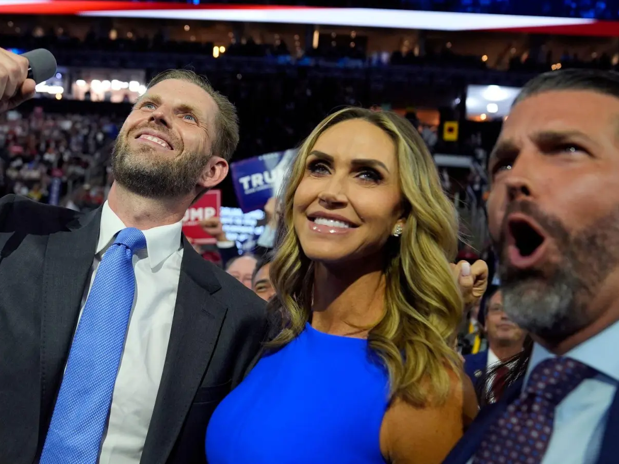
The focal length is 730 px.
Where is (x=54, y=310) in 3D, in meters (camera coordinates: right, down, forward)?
(-0.60, 0.18, 1.72)

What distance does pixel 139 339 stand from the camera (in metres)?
1.82

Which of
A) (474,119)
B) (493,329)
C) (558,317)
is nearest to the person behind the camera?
(558,317)

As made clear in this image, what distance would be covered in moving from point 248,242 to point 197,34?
53.4ft

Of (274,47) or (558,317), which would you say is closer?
(558,317)

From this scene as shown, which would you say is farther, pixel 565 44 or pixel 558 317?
pixel 565 44

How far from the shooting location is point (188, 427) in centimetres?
176

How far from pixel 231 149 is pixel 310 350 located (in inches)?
35.1

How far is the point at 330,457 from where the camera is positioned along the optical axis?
1.53 meters

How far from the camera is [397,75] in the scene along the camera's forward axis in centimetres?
1768

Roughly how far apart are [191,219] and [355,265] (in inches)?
149

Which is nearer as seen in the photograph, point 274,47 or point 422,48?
point 274,47

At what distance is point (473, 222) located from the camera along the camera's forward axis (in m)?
11.0

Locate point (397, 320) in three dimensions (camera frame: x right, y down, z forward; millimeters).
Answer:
(206, 206, 1707)

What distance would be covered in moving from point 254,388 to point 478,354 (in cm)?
192

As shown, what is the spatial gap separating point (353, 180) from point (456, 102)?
56.6 ft

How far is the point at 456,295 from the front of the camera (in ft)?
5.68

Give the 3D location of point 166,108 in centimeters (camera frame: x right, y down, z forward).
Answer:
(-41, -36, 212)

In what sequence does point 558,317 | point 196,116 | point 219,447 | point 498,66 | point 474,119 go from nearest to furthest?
point 558,317 → point 219,447 → point 196,116 → point 474,119 → point 498,66

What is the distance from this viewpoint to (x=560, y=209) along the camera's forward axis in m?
0.98

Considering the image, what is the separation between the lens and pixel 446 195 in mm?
1913

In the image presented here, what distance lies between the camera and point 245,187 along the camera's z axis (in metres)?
6.92

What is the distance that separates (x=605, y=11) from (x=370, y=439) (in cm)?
1951
